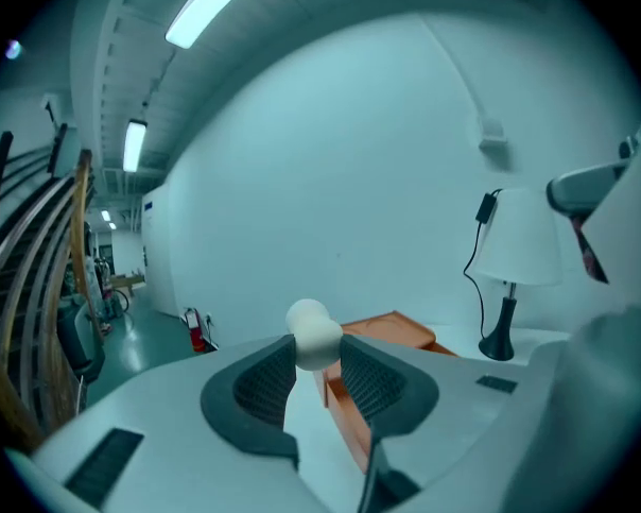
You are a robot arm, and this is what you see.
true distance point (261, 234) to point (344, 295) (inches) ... 19.0
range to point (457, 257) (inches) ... 14.9
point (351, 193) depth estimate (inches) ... 20.4
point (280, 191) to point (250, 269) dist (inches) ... 16.9
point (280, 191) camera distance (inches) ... 26.3
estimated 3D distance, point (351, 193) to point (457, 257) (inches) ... 15.2
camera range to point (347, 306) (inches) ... 22.1
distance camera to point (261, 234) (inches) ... 29.4
